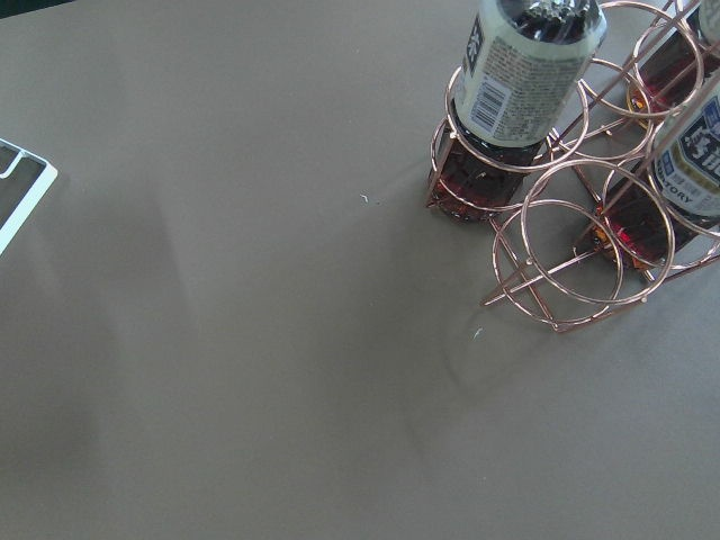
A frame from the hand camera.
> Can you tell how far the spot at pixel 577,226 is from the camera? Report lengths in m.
0.414
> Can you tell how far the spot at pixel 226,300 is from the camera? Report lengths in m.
0.388
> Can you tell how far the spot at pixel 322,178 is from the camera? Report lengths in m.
0.420
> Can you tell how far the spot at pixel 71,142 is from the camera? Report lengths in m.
0.422
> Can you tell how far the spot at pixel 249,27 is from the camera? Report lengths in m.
0.461
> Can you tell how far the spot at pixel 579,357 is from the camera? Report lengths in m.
0.384
